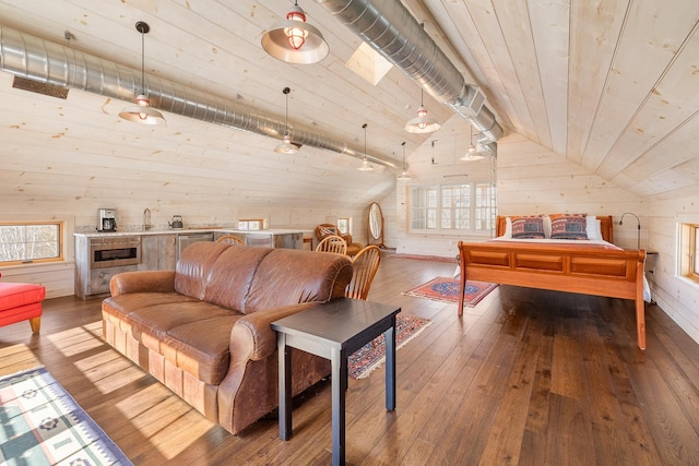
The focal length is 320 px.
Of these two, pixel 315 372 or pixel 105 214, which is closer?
pixel 315 372

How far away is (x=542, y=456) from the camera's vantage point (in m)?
1.50

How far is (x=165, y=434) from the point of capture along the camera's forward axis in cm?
165

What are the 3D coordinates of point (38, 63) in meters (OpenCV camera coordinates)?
(-2.34, -1.27, 2.39)

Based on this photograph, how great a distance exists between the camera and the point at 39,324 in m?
3.01

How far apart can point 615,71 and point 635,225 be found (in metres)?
4.49

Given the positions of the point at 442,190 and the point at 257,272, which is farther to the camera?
the point at 442,190

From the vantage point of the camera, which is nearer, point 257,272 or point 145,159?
point 257,272

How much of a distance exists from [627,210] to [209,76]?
6097mm

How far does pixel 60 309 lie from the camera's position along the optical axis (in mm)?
3758

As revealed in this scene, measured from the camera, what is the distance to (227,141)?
4680 millimetres

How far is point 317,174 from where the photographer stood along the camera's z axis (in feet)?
22.1

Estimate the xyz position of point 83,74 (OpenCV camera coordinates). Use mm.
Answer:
(-2181, -1299, 2609)

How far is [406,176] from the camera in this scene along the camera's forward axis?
6.79 metres

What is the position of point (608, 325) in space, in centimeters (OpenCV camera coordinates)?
(263, 94, 323)

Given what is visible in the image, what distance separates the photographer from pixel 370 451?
1.55 m

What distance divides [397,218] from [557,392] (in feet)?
23.5

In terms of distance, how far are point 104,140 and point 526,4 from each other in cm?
439

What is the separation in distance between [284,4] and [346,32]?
84cm

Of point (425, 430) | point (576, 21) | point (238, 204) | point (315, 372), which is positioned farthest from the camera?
point (238, 204)

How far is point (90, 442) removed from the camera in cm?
158

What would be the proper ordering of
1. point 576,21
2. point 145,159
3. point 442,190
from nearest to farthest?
point 576,21 < point 145,159 < point 442,190

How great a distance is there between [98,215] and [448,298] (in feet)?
17.1
